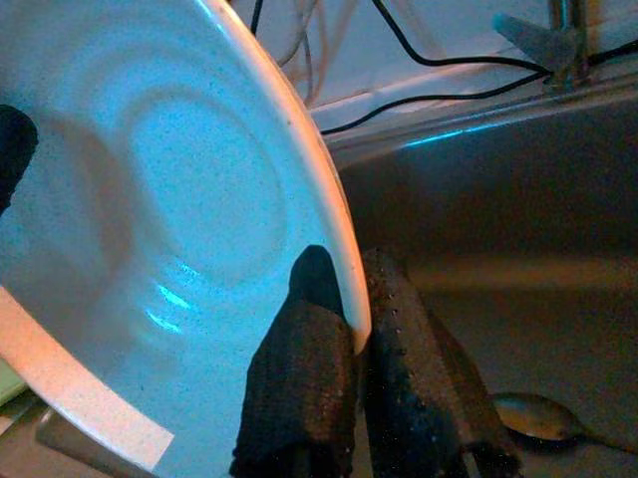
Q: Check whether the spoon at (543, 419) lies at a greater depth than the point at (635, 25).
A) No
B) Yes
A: A
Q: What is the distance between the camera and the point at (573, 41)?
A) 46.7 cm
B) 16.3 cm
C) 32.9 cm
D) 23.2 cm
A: C
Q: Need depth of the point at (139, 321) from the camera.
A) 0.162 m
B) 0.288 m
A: A
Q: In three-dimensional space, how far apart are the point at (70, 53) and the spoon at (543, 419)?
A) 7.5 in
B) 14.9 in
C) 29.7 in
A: B
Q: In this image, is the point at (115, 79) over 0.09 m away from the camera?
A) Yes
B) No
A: A
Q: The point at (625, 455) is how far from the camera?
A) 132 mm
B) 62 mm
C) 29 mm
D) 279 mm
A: D
